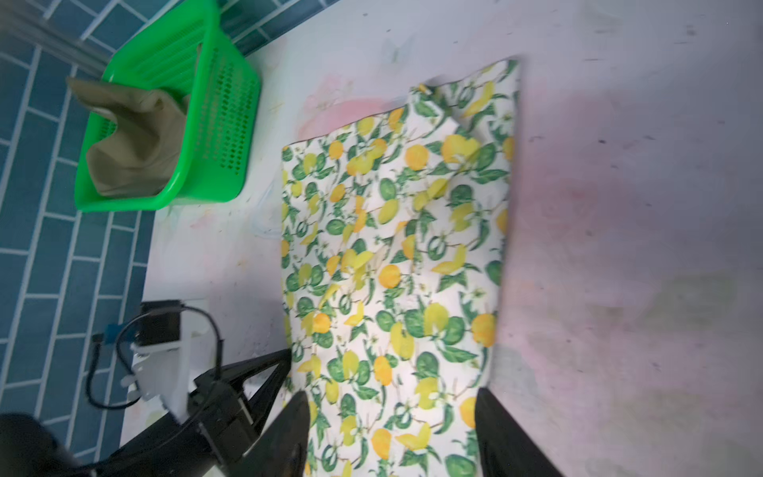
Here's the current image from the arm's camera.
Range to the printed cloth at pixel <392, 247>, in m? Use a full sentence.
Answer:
Measured from the camera, the printed cloth at pixel <392, 247> is 0.271 m away.
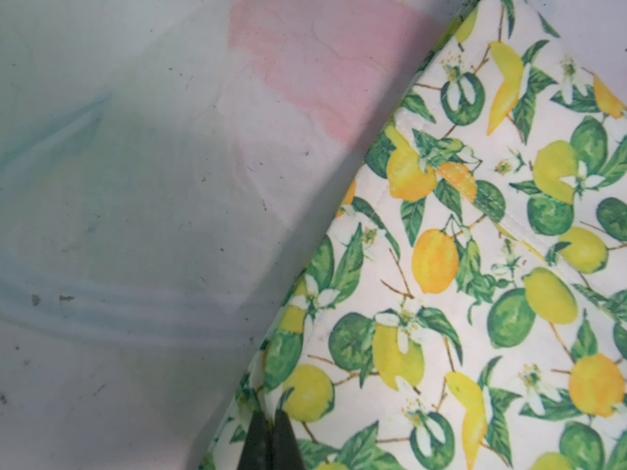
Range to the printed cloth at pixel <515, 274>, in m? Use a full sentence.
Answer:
Measured from the camera, the printed cloth at pixel <515, 274> is 0.137 m away.
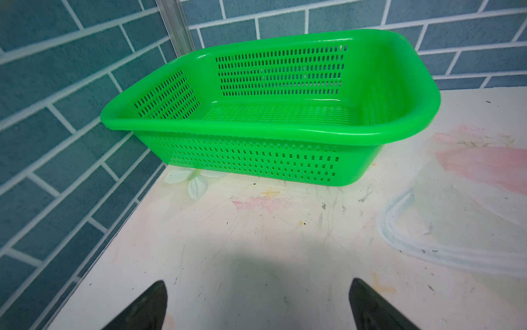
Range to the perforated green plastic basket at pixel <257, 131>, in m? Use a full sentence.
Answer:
Measured from the camera, the perforated green plastic basket at pixel <257, 131> is 0.159 m away.
